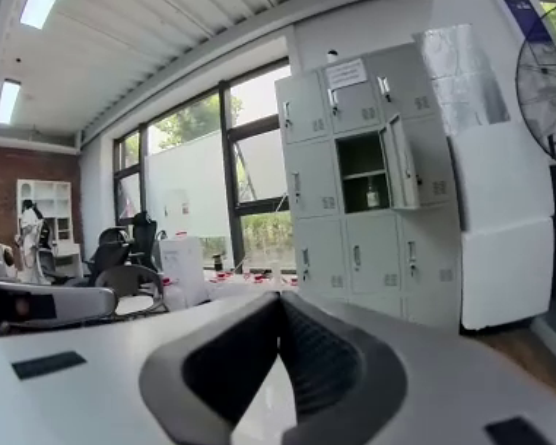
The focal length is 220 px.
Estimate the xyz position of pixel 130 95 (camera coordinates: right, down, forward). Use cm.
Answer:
(-218.3, -177.8, 251.3)

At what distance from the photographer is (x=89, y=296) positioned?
0.590 ft

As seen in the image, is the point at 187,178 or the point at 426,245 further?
the point at 187,178

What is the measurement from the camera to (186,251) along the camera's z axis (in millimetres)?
2027

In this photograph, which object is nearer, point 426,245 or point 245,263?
point 426,245

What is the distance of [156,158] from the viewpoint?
2.954m

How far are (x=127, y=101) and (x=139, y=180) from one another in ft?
4.028

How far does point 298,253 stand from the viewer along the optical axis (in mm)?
1300

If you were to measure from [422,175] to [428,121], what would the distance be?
0.281 metres

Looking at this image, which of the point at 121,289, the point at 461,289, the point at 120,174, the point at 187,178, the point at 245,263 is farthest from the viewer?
the point at 120,174

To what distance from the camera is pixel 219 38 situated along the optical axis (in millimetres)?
1751

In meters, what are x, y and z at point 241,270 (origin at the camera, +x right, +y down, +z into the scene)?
(-0.361, 0.485, 2.198)

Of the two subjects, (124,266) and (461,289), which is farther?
(124,266)

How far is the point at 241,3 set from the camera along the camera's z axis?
1.402 meters

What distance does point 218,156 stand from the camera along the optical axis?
7.946 feet

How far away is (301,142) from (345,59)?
570 millimetres

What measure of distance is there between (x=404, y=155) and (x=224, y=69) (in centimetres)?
214.3

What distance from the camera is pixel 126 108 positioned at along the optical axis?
8.563 feet

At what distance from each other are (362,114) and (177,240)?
1841 millimetres

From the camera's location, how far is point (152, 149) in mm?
3041

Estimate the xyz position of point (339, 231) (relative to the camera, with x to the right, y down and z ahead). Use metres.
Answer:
(0.332, 0.052, 1.182)

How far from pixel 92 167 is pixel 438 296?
518.5 cm

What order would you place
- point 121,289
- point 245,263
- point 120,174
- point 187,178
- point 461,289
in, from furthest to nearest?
1. point 120,174
2. point 187,178
3. point 245,263
4. point 121,289
5. point 461,289
